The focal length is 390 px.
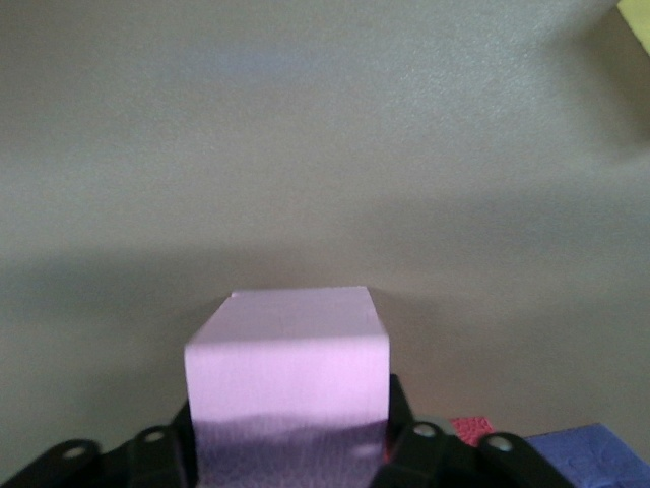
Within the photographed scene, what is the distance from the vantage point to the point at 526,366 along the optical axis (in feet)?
0.605

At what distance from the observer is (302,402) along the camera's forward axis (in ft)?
0.371

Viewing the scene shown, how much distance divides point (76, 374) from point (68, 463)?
104 millimetres

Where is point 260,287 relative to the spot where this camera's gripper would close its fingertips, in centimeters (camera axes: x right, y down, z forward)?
(-1.9, -4.1, 1.4)

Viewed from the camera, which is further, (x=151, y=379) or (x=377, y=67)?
(x=151, y=379)

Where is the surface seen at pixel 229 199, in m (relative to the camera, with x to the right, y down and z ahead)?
(-0.043, -0.020, 0.171)

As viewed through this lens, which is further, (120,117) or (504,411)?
(504,411)

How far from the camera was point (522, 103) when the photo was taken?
0.534 ft

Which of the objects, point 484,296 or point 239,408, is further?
point 484,296

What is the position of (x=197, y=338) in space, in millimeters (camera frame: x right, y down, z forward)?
(-39, 28, 117)

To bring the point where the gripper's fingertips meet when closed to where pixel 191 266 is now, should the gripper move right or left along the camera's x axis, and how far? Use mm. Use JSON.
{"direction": "left", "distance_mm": 50}

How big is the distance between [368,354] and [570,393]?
0.136 metres

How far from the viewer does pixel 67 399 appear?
0.618 ft

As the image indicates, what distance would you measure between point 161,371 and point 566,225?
197 millimetres

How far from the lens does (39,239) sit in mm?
174

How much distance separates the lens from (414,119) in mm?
164

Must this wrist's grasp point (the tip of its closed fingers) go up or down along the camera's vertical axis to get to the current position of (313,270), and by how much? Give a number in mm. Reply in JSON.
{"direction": "up", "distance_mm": 48}

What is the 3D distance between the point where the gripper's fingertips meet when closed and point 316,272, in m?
0.049

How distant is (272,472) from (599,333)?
0.160m

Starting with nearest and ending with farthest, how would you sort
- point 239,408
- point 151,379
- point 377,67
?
point 239,408, point 377,67, point 151,379

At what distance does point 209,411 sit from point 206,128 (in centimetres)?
11.1

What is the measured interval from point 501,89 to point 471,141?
0.93 inches

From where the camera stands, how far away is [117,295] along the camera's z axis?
179 millimetres

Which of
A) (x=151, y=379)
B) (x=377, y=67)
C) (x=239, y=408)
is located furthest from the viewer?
(x=151, y=379)

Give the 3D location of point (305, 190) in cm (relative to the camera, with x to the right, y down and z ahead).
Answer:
(-1.0, -2.4, 17.0)

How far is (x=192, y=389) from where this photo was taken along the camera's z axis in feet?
0.372

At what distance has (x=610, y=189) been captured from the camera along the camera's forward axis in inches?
6.66
